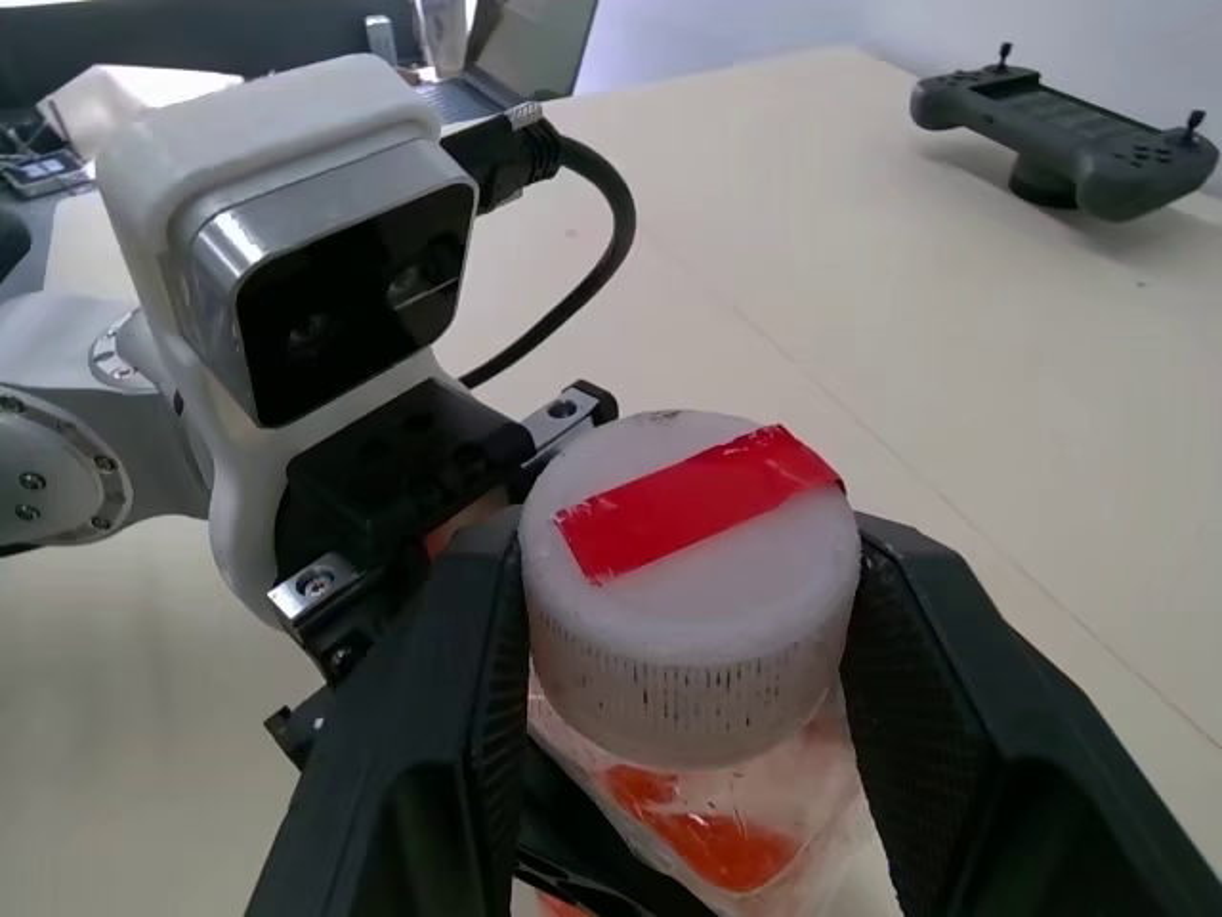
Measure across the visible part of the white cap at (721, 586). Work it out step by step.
Actual size ≈ 3.5 cm
Opposite edges: (530, 604), (859, 574)
Size in pixels = √((859 − 530)² + (604 − 574)²) = 330 px
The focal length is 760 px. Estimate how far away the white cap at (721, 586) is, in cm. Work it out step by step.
Depth = focal length × actual size / size in pixels = 760 × 3.5 / 330 = 8.1 cm
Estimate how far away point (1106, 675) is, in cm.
27.4
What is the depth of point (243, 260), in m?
0.099
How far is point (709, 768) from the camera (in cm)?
8.4
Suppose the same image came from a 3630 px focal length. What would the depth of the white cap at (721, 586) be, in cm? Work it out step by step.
Depth = focal length × actual size / size in pixels = 3630 × 3.5 / 330 = 38.5 cm
